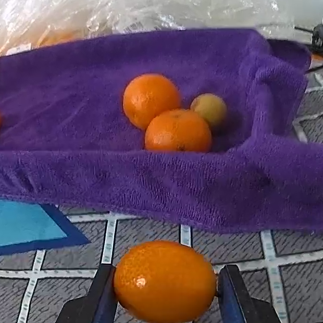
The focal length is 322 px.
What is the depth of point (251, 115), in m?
0.19
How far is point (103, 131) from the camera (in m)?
0.24
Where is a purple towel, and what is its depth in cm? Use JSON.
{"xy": [68, 118], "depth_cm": 26.7}
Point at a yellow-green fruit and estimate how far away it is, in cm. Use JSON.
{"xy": [211, 110], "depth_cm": 20.9}
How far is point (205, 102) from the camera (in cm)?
21.1
